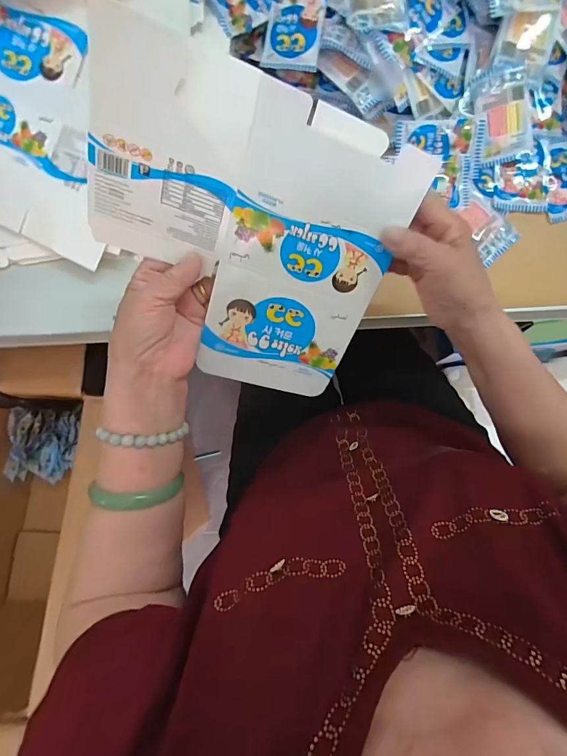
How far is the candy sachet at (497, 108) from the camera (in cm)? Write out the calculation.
Opposite edges: (497, 70), (505, 158)
Physical size ~ 10.6 cm
Size in pixels = sqrt((505 - 497)**2 + (158 - 70)**2) = 88 px
Focal length ~ 370 px
Depth = focal length * physical size / size in pixels = 370 * 10.6 / 88 = 44.6 cm
